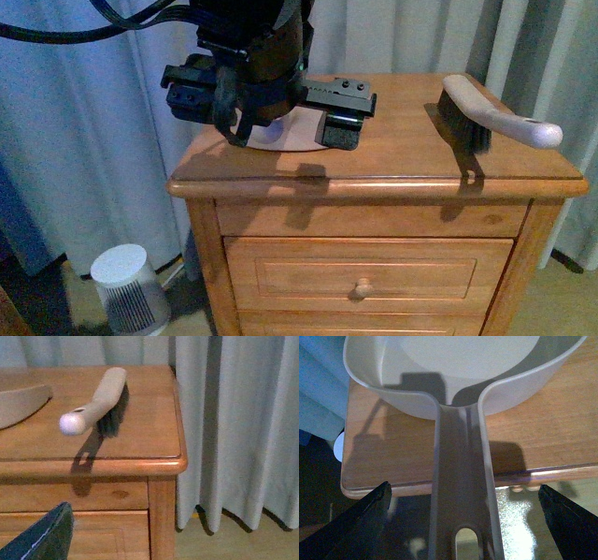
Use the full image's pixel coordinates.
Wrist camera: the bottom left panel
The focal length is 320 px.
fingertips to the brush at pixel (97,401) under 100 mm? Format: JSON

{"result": false}

